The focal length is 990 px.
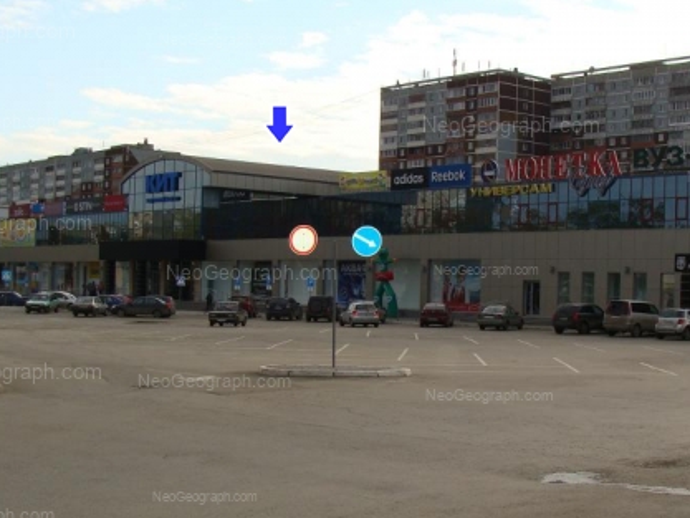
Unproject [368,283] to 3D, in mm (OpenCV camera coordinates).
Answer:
(1723, 1840, 73282)

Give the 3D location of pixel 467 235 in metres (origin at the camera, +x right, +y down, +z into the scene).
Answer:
(8.41, -1.59, 67.86)

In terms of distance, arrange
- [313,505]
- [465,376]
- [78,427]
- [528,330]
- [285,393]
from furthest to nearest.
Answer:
[528,330] → [465,376] → [285,393] → [78,427] → [313,505]

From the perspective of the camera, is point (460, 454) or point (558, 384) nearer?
point (460, 454)

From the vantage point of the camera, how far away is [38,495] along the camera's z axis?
979cm

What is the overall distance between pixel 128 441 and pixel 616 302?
129 feet

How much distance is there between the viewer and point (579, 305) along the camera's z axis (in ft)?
169

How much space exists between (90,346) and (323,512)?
25.8 m

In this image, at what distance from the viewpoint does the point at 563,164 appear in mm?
64206

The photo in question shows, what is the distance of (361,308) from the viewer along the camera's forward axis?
56.4 m

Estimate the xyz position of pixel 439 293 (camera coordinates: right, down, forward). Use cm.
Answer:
(665, 245, 6962)

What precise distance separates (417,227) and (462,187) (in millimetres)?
4794

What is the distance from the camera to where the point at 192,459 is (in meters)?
11.9

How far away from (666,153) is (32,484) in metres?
55.7

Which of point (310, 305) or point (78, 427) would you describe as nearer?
point (78, 427)

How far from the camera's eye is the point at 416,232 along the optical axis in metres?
72.5

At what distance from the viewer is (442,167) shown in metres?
71.1

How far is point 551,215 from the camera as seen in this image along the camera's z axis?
64811 millimetres

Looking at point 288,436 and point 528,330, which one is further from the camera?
point 528,330

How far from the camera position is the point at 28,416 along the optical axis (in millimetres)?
15927

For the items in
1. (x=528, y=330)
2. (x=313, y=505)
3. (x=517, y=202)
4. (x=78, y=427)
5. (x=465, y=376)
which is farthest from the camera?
(x=517, y=202)

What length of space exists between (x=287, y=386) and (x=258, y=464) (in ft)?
29.5

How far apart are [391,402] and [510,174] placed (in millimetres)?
51358
